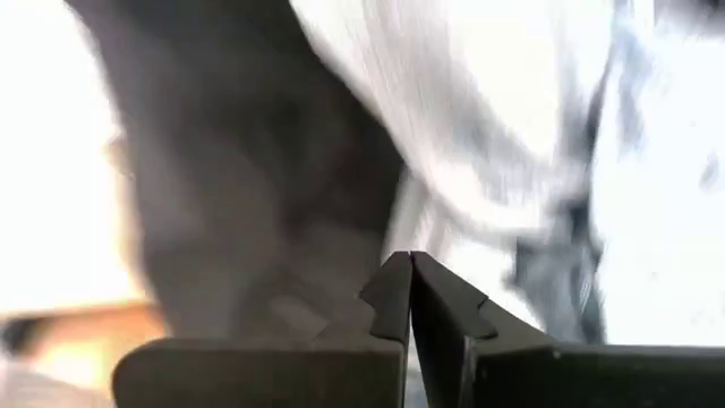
Q: Pixel x=557, y=358 and pixel x=531, y=340: which of them is farther from the lens? Format: JSON
A: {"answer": "pixel x=531, y=340"}
Q: Pixel x=417, y=262 and pixel x=492, y=313: which of them is farther from the lens? Format: JSON
A: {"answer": "pixel x=417, y=262"}
Q: how far is it pixel x=531, y=340 to pixel x=557, y=358
Give it in metres. Format: JSON
A: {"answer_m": 0.026}
Q: In the actual world, pixel x=505, y=384 is how far from pixel x=227, y=380 (metres)? Format: JSON
A: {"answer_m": 0.032}
Q: Pixel x=417, y=262 from pixel x=492, y=313, distance (metres)? Format: JSON
A: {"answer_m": 0.030}
Q: Depth of pixel x=250, y=381 from the viewer (metres)? Format: JSON
A: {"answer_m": 0.035}
Q: Where along the depth axis is pixel x=227, y=380, counting from the camera (metres)? Format: JSON
A: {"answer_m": 0.035}
Q: Camera-to-pixel x=505, y=384 range (metres)? Format: JSON
A: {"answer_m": 0.044}
